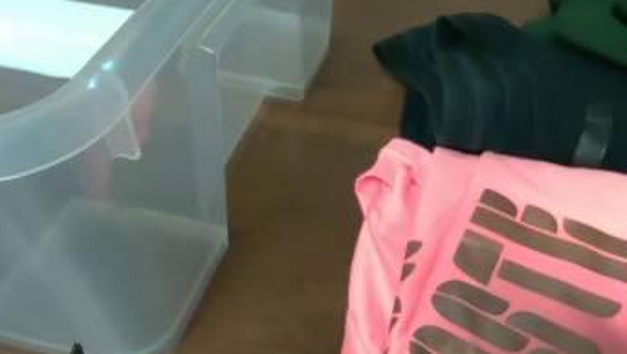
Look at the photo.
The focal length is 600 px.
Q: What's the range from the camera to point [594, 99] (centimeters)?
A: 26.9 cm.
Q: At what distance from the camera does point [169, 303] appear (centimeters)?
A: 24.0 cm.
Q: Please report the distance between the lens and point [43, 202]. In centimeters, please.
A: 16.2 cm.
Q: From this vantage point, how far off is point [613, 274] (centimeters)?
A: 19.5 cm.
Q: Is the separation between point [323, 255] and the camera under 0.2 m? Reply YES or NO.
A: NO.
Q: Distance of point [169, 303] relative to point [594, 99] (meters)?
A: 0.210 m.
